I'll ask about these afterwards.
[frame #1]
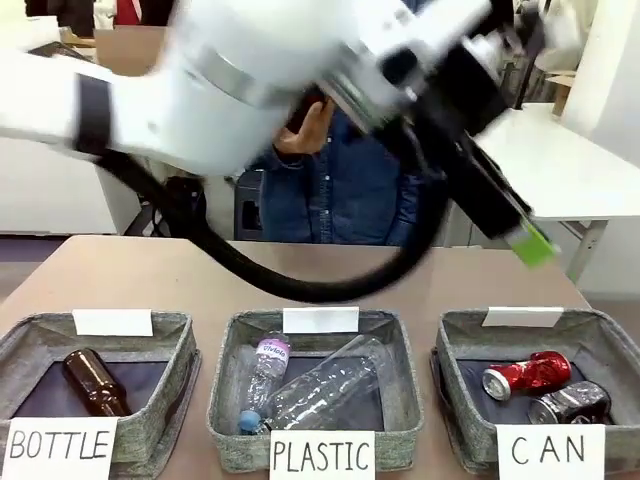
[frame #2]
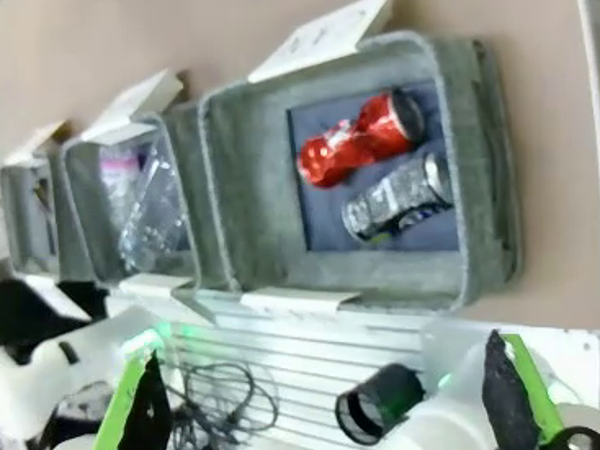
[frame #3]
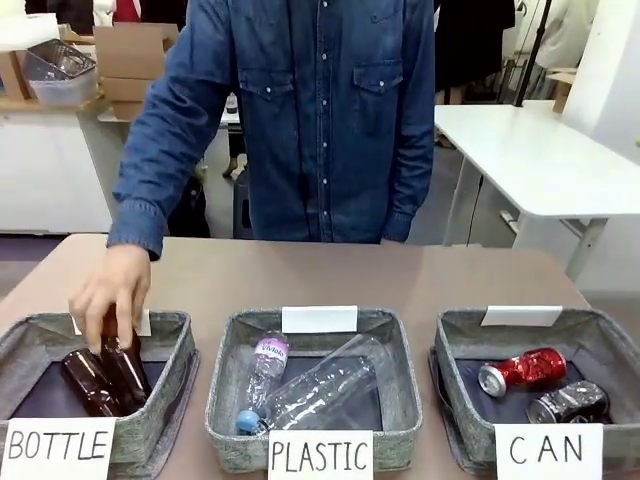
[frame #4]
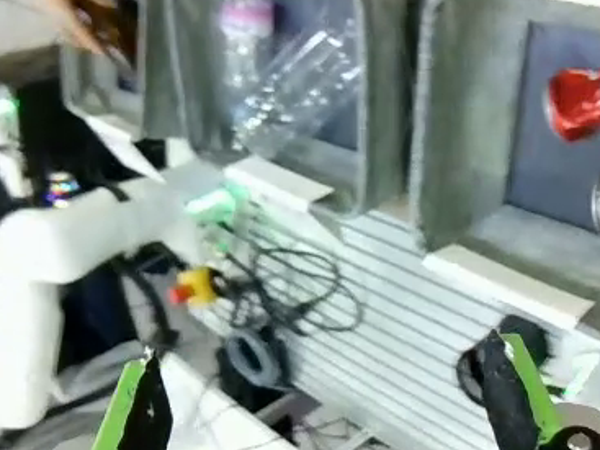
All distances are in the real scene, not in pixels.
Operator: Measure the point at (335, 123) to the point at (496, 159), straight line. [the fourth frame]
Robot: 7.8 in
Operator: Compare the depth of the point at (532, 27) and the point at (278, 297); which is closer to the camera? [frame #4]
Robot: The point at (532, 27)
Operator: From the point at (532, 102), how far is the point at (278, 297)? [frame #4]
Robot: 26.4 in
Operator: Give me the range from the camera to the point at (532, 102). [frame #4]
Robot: 18.1 in
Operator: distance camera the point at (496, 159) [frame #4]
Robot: 19.3 in
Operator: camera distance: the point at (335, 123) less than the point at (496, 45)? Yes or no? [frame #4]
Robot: No
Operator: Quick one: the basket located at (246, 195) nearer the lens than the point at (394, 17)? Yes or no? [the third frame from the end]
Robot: No
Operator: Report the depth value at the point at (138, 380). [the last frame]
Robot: 5.2 in
